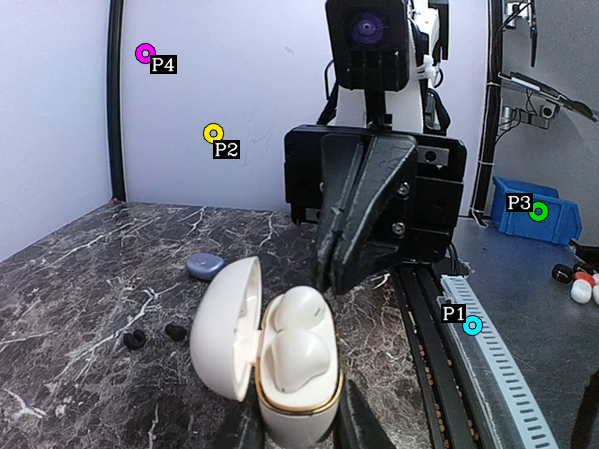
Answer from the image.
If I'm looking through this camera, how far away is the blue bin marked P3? 0.606 meters
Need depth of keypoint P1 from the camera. 0.353 meters
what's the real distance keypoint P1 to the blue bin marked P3 0.464 meters
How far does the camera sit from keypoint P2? 0.790 meters
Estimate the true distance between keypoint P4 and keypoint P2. 0.315 meters
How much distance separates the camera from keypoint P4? 0.735 meters
